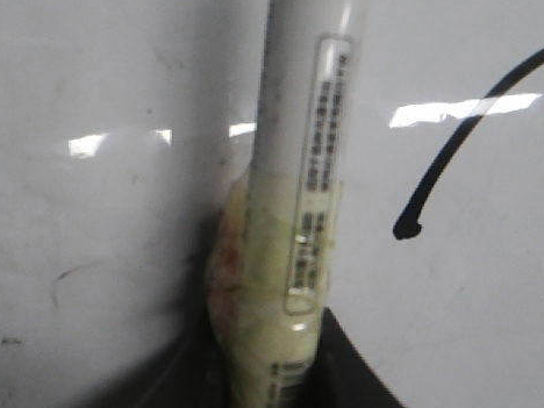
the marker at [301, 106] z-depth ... 86mm
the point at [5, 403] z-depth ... 108mm
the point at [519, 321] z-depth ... 154mm
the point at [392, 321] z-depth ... 138mm
